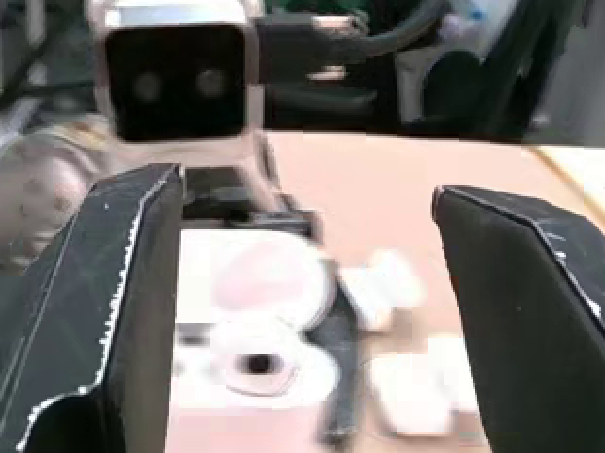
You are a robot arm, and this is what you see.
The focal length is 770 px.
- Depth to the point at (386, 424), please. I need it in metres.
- roughly 0.409 metres
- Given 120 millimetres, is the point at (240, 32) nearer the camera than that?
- no
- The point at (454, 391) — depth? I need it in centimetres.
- roughly 40.6 centimetres
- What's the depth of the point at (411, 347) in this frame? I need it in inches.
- roughly 18.5 inches
